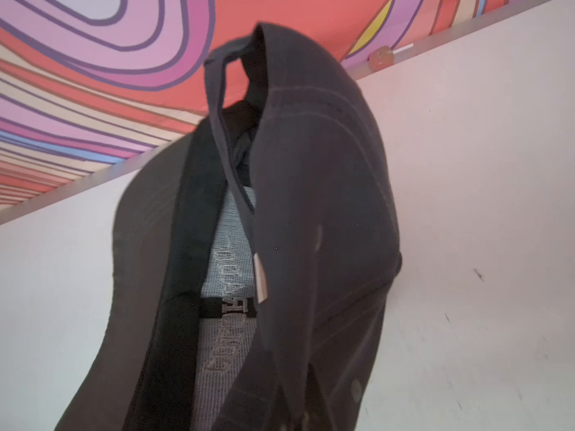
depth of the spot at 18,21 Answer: 217 mm
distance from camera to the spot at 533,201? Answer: 178 mm
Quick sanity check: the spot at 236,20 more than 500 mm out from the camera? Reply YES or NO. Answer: NO
